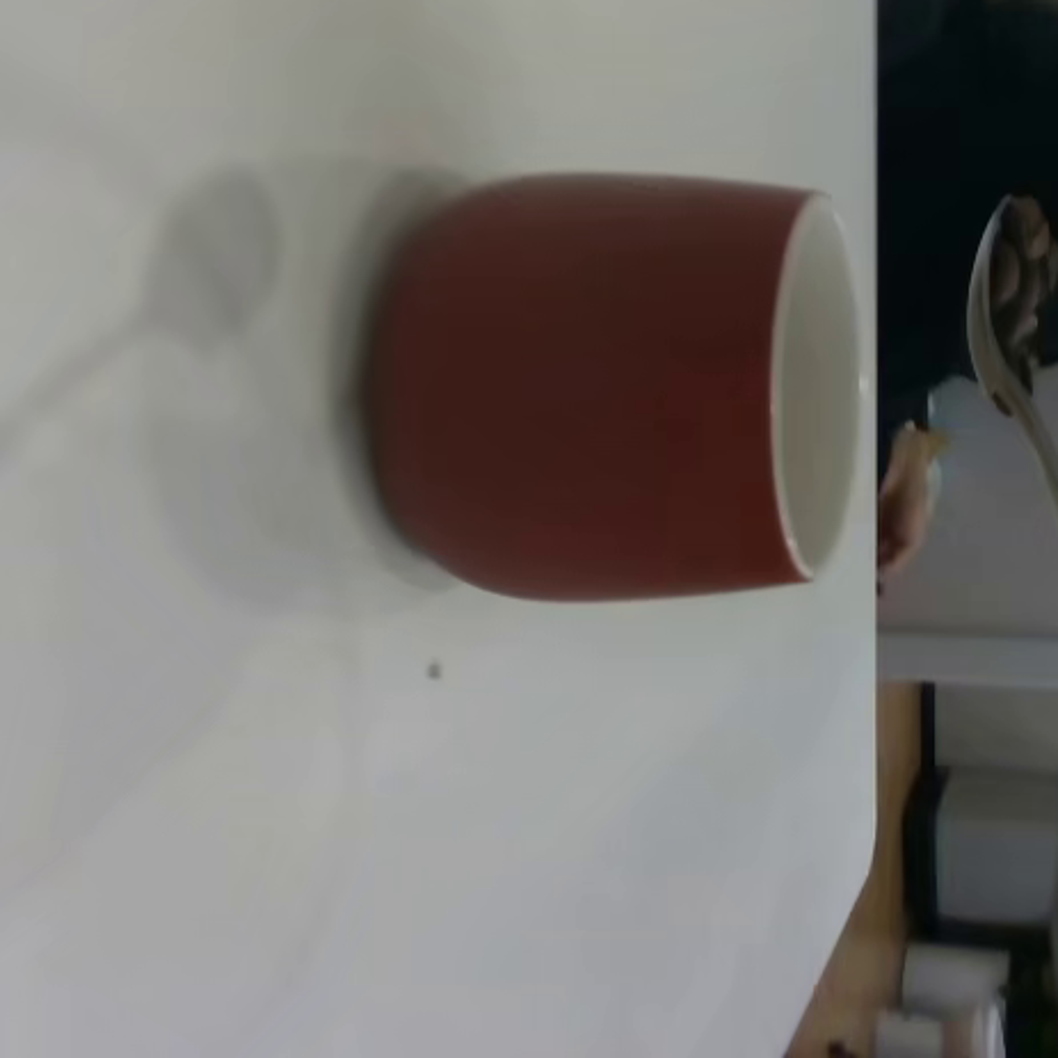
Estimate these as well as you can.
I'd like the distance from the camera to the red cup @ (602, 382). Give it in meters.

0.263 meters

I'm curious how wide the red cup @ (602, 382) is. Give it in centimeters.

11.2 centimeters

